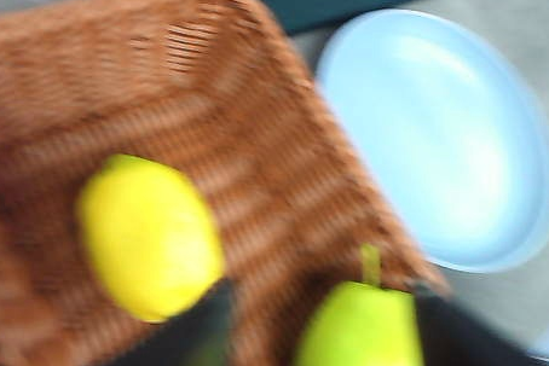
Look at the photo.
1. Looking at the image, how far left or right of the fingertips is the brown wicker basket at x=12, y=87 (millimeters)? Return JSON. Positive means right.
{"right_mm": -147}
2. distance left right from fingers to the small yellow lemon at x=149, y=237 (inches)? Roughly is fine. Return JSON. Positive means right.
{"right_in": -3}
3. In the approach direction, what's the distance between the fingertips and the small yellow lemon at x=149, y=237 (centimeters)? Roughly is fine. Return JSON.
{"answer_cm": 10}
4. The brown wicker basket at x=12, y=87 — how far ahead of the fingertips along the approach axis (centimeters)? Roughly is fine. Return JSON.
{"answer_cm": 15}
